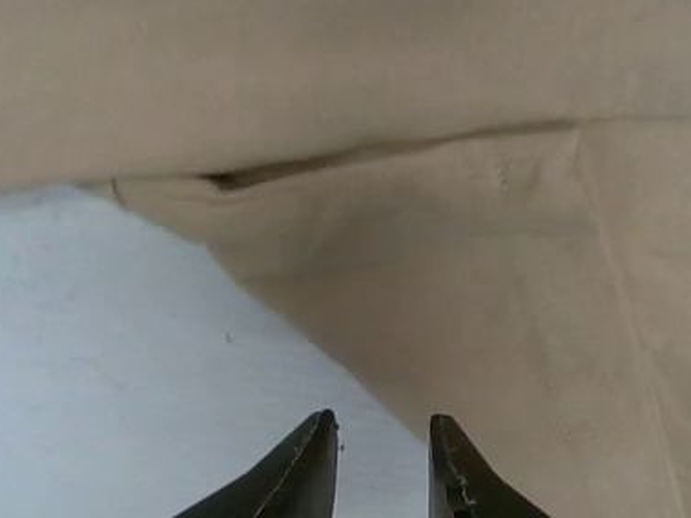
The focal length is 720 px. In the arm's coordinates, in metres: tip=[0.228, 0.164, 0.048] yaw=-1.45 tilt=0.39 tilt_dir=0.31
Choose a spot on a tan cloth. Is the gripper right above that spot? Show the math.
Tan cloth: at (622, 183)
Where the gripper would land: (397, 349)
Offset right in the picture ≈ 0.050 m
Offset up in the picture ≈ 0.044 m
Picture right, in the arm's axes = (cos(yaw), sin(yaw)) = (cos(-1.45), sin(-1.45)) = (0.121, -0.993)
Picture up, in the arm's axes = (-sin(yaw), cos(yaw)) = (0.993, 0.121)
Move = offset right · picture right + offset up · picture up = 0.050 · (0.121, -0.993) + 0.044 · (0.993, 0.121) = (0.050, -0.044) m
Target = tip + move = (0.228, 0.164) + (0.050, -0.044) = (0.278, 0.120) m
Length of the move = √(0.050² + (-0.044)²) = 0.067 m
Lined up (within 0.02 m)? 0.067 ≥ 0.02, so no
